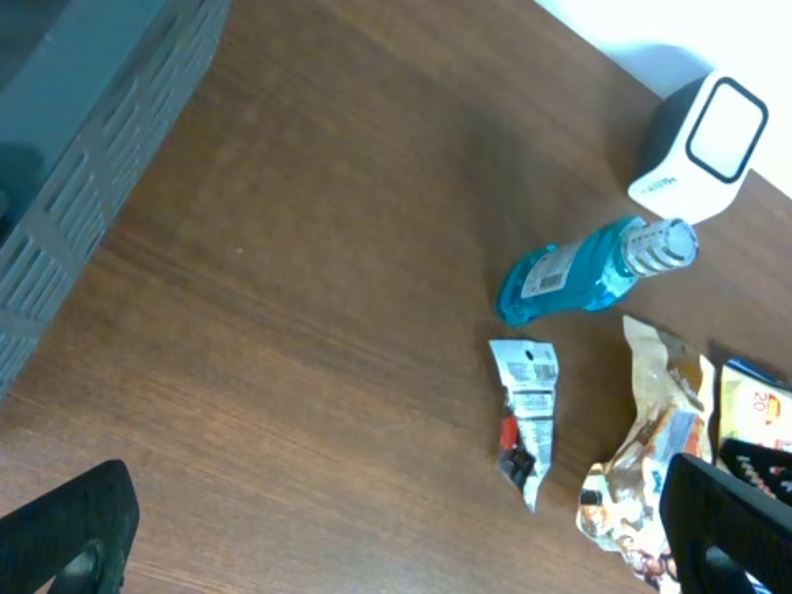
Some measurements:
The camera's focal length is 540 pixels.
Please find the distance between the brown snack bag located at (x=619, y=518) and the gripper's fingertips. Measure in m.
approx. 0.422m
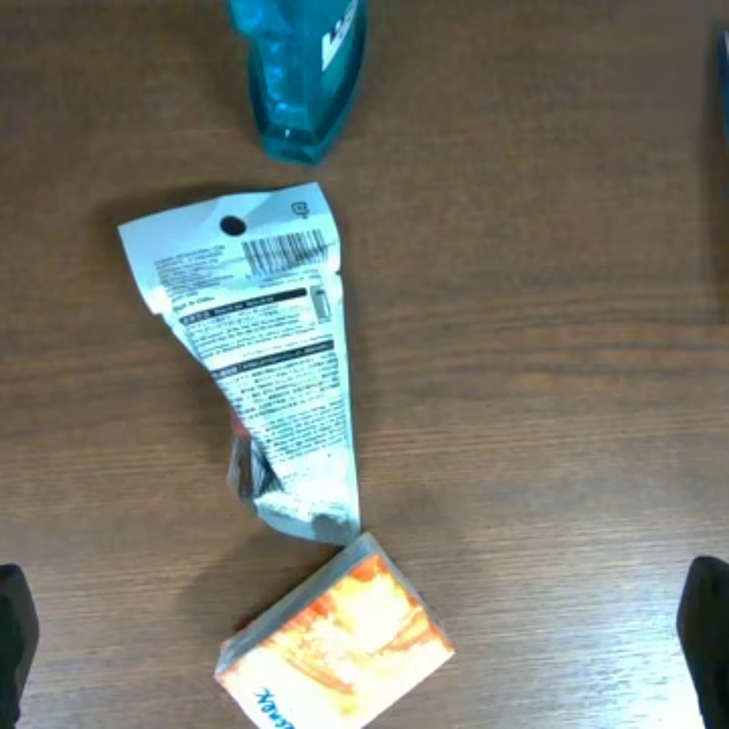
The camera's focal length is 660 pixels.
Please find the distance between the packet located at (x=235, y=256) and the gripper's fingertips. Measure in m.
approx. 0.168m
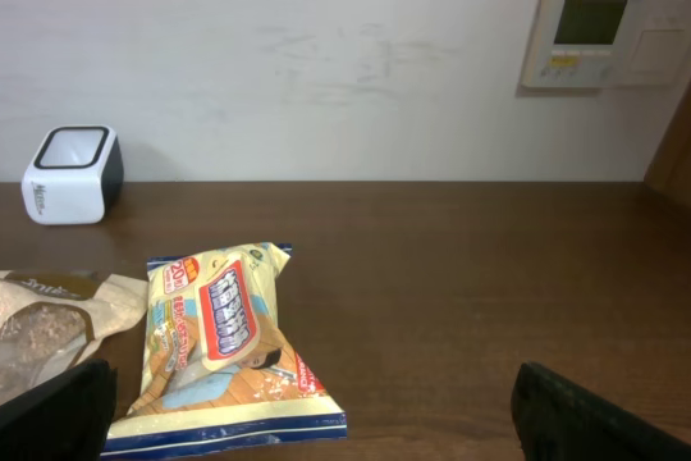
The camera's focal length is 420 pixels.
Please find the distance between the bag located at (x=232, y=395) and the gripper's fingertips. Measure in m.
approx. 0.157m
